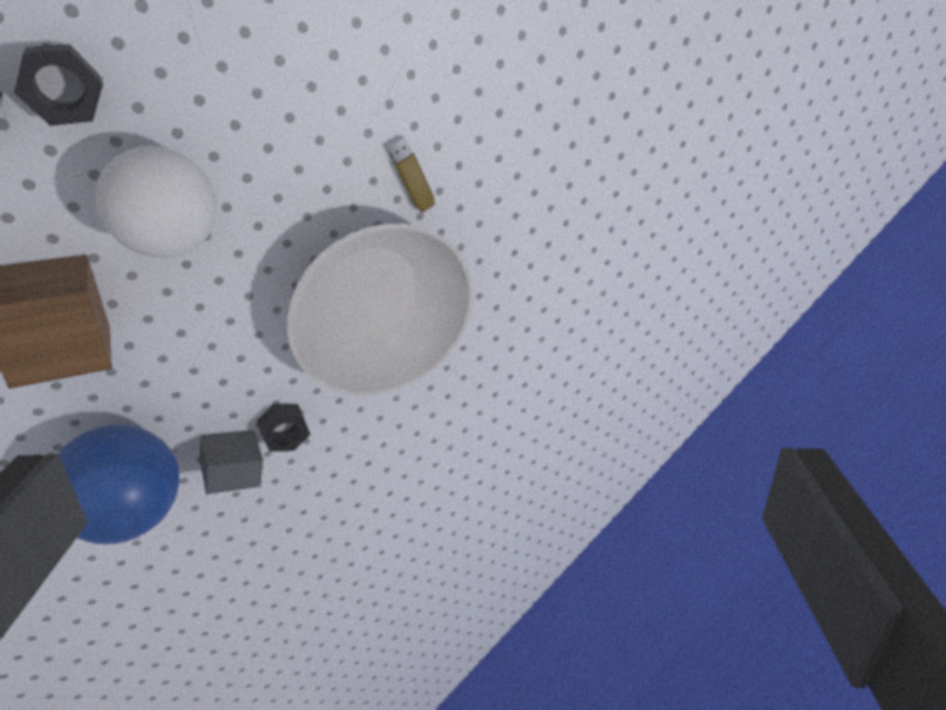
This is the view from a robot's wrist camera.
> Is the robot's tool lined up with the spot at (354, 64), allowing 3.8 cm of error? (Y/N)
N
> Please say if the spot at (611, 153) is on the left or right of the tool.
Pretty sure it's right.
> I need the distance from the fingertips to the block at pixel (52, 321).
approx 30.8 cm
